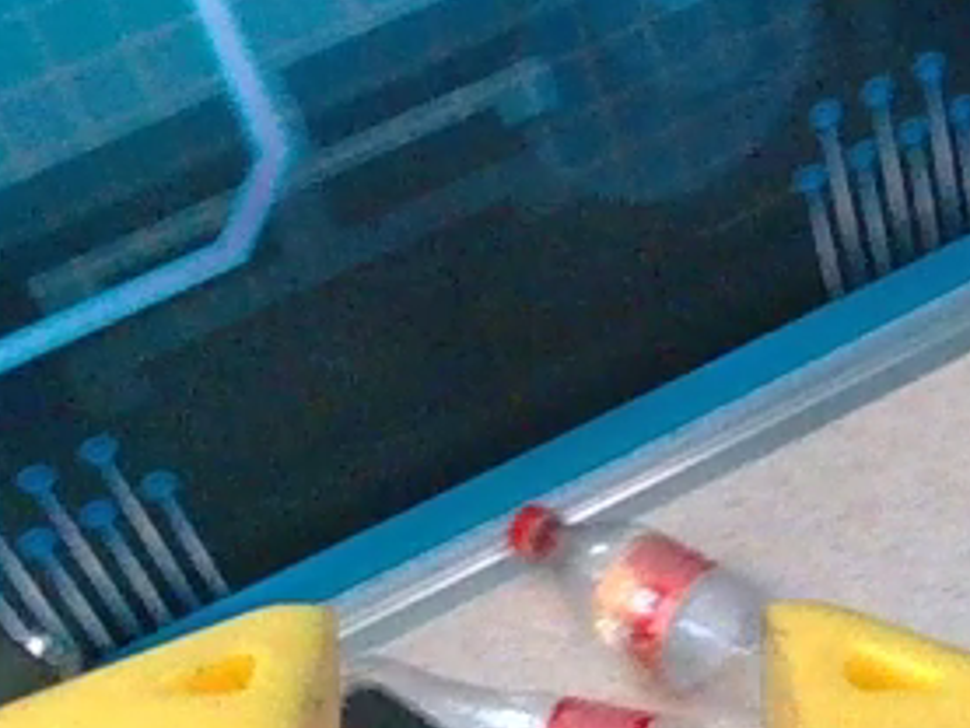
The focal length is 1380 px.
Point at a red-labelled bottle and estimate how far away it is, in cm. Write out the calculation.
Location: (681, 614)
Edges: (601, 636), (667, 537)
Apparent size = sqrt((667 - 601)**2 + (636 - 537)**2) = 119 px
Real size ~ 5.7 cm
Distance from the camera = focal length * real size / apparent size = 1380 * 5.7 / 119 = 66.1 cm
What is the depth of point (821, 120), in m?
0.83
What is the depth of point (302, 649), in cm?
8.2
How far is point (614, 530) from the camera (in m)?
0.71
